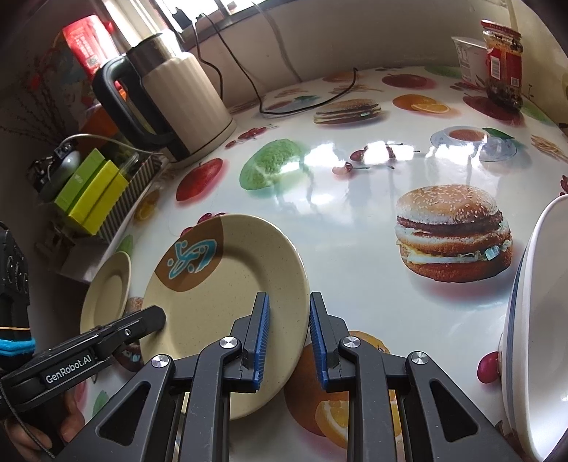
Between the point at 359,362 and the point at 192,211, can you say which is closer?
the point at 359,362

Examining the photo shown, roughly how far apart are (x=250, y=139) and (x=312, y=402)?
320 millimetres

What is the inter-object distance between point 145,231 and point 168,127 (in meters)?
0.16

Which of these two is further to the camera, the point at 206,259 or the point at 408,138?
the point at 408,138

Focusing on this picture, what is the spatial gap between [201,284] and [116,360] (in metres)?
0.16

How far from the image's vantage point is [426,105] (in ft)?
0.71

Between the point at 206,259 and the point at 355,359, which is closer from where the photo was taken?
the point at 355,359

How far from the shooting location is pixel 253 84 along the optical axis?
1.485ft

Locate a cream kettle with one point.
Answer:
(177, 102)

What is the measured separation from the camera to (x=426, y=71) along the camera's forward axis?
29.1 cm

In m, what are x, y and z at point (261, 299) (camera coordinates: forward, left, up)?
(0.110, 0.012, -0.035)

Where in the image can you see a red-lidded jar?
(502, 62)

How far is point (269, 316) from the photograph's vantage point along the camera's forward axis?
0.12 metres

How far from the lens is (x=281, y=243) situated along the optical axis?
0.14 metres

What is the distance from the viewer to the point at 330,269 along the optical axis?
0.14 m

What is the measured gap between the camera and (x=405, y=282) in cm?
11.9

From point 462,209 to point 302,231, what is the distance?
12.7cm

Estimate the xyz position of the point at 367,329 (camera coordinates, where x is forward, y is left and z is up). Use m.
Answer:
(0.112, -0.047, -0.055)

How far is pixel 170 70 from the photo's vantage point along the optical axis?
0.780 feet
